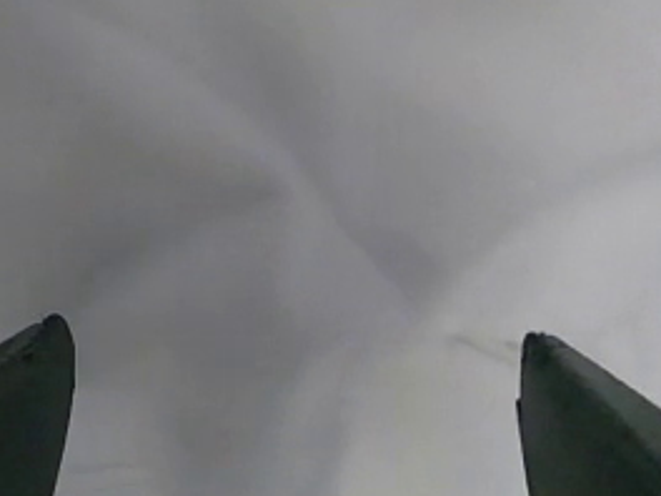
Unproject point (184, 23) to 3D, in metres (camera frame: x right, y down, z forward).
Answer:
(-0.026, -0.040, 0.175)

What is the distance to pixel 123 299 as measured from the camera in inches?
7.73

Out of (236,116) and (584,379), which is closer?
(584,379)

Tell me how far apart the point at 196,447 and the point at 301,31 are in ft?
0.316

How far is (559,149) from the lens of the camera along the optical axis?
0.739 ft

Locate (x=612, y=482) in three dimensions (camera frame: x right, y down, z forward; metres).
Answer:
(0.029, 0.024, 0.102)

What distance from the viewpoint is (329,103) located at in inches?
7.69

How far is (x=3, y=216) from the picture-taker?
178 mm

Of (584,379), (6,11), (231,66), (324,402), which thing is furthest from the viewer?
(324,402)

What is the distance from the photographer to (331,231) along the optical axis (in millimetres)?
210

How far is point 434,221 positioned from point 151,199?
0.066 metres

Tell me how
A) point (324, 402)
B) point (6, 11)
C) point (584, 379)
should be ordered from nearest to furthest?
1. point (584, 379)
2. point (6, 11)
3. point (324, 402)

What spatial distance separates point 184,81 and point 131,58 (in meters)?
0.011

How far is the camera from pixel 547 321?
25.0 centimetres

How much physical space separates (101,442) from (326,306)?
0.057 metres

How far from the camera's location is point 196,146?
7.38 inches

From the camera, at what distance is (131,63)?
0.175 meters

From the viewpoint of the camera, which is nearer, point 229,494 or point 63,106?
point 63,106

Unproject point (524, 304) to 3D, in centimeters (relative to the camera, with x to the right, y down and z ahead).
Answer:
(4.8, 1.4, 24.4)

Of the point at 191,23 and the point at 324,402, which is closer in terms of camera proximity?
the point at 191,23

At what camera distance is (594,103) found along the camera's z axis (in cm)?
22.3

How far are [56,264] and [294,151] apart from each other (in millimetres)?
51

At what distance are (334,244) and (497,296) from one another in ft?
0.163
